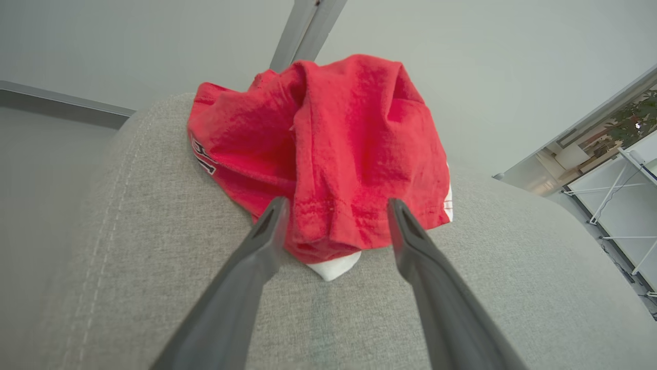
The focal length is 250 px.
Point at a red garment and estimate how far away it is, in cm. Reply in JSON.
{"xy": [322, 139], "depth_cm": 12.3}
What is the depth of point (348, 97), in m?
0.134
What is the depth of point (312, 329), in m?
0.139
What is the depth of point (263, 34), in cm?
45.0
